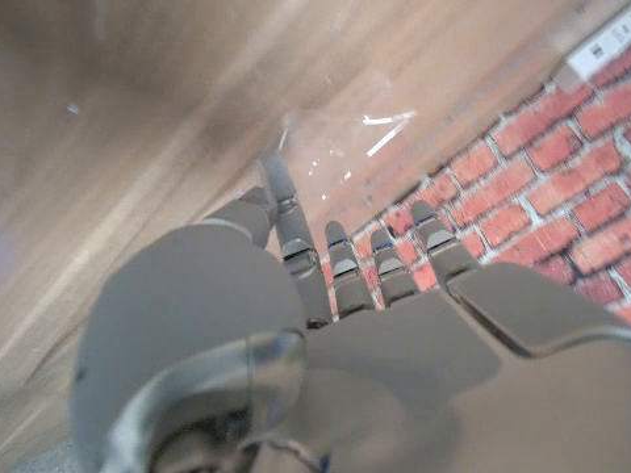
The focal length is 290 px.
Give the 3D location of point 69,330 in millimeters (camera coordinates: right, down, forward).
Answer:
(-223, 78, 269)

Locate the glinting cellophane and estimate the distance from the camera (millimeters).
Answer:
(356, 138), 294 millimeters

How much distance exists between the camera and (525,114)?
0.61 meters

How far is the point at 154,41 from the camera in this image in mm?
115

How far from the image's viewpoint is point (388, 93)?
0.26 m

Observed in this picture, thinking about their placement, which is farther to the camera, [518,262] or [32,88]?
[518,262]

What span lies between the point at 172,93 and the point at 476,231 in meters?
0.67

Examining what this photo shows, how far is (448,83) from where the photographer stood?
0.32m

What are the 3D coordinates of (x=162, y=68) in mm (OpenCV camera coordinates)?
(-64, -64, 125)

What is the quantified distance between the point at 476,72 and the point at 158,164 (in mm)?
348

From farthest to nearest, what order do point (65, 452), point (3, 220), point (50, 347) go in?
point (65, 452)
point (50, 347)
point (3, 220)

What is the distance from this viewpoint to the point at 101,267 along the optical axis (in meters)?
0.22

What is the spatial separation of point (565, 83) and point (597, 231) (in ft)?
0.91

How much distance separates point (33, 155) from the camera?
124 mm

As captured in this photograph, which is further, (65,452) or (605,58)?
(65,452)

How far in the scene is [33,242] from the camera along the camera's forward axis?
16.1 cm

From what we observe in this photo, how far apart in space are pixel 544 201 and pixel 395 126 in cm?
48.6

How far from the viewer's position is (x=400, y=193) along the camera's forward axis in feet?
2.24
